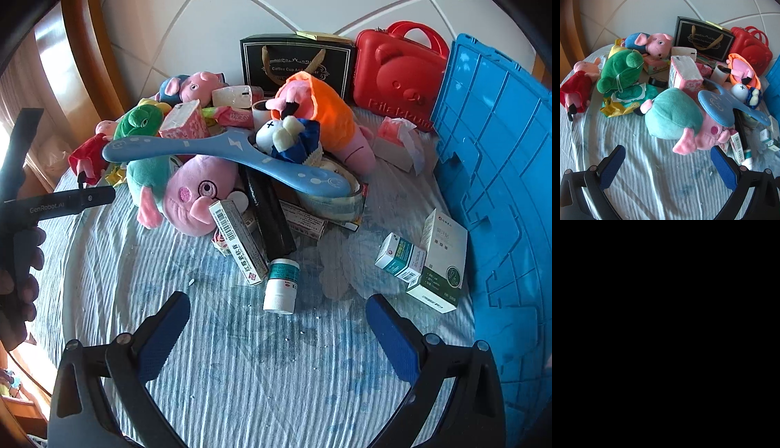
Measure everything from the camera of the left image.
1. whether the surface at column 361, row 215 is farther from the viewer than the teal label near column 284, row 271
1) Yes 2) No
1)
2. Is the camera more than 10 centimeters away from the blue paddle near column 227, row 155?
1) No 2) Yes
2)
